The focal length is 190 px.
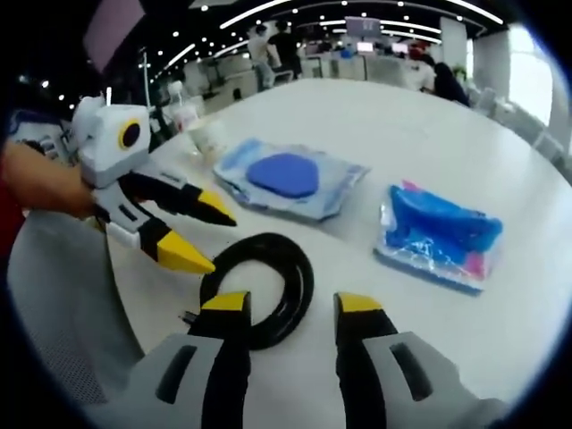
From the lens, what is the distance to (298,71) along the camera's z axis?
252.0cm

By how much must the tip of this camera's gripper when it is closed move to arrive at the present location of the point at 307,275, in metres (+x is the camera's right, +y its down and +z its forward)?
(0.003, -0.003, 0.020)

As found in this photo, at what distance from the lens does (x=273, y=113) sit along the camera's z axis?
502mm

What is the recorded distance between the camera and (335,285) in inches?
5.85

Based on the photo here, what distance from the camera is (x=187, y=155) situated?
0.41m

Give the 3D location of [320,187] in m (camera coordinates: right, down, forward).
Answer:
(0.037, -0.029, 0.226)

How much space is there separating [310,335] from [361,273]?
0.226ft

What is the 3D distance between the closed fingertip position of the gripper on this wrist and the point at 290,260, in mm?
39

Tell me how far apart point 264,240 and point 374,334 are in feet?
0.45

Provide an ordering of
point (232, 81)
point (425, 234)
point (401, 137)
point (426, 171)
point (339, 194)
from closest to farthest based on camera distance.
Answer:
point (425, 234), point (339, 194), point (426, 171), point (401, 137), point (232, 81)

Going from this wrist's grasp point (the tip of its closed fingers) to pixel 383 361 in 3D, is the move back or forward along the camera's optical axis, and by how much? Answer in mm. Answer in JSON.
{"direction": "back", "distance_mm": 82}

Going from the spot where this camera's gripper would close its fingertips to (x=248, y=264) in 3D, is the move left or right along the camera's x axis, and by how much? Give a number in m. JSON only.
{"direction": "left", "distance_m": 0.052}

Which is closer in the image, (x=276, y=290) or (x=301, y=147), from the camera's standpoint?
(x=276, y=290)

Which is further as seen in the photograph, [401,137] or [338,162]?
[401,137]

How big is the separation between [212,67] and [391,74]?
4667mm

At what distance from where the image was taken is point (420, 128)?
1.094ft

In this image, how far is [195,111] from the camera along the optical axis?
0.33m

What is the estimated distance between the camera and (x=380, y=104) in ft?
1.54

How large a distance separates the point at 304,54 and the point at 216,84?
278.4 centimetres

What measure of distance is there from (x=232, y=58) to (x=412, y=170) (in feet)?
18.42

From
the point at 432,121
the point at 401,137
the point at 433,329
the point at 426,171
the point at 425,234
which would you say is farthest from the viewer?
the point at 432,121

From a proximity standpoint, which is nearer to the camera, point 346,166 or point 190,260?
point 190,260

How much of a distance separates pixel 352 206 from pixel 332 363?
0.16m

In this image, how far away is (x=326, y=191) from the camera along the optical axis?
21.6 centimetres

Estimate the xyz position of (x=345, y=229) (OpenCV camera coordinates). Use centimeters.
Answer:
(5.6, 1.8, 18.7)

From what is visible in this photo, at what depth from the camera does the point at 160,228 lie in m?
0.13

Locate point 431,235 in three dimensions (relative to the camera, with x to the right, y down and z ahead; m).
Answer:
(0.134, 0.023, 0.143)
